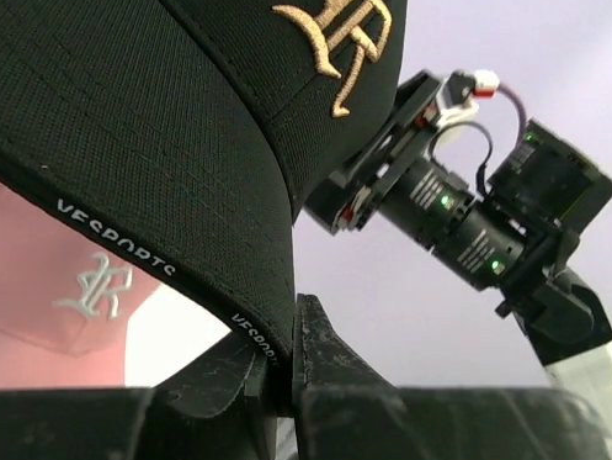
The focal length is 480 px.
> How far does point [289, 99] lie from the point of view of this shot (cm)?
about 14.7 centimeters
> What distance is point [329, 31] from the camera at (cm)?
about 14.9 centimeters
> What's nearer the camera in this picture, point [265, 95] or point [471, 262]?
point [265, 95]
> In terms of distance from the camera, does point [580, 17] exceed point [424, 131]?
yes
